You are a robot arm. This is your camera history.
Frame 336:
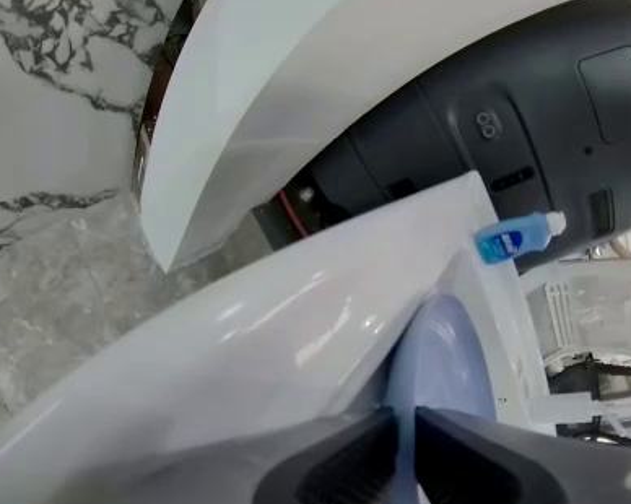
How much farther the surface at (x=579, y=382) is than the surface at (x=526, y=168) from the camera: 138 mm.
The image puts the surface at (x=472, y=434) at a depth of 52 mm.
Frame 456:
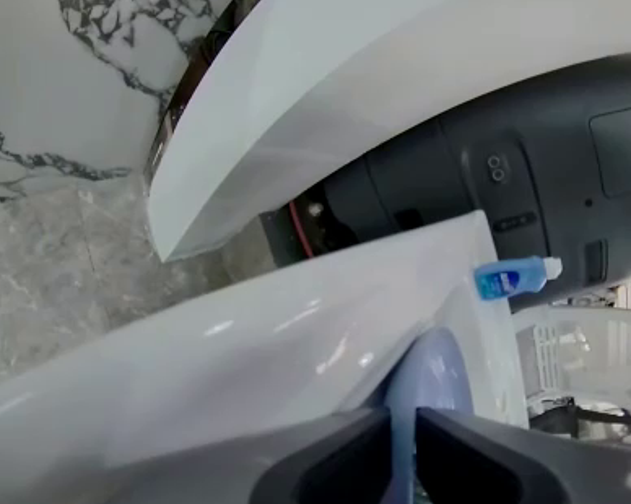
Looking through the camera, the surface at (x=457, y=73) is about 264 mm away.
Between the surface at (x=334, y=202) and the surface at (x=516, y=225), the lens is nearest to the surface at (x=516, y=225).
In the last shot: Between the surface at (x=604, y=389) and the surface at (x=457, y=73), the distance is 1001 mm.
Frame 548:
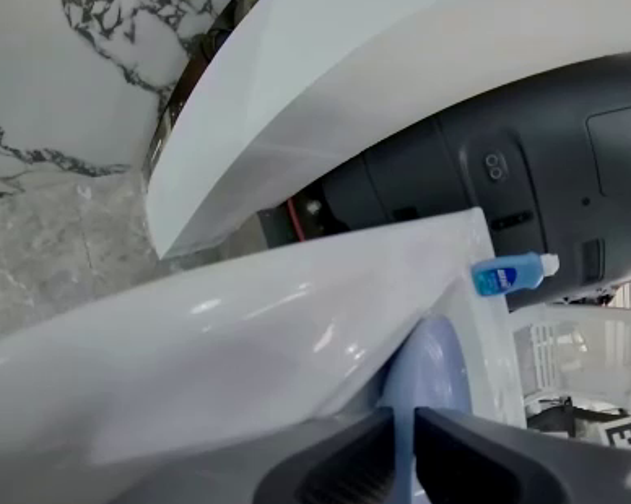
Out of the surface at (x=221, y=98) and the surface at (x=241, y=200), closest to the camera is the surface at (x=221, y=98).
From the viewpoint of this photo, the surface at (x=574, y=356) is 436 mm away.
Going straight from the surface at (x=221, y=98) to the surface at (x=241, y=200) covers 223 mm.
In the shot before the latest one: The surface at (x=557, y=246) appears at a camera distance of 337 mm.
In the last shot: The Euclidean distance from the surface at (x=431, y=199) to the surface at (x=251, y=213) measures 436 mm.
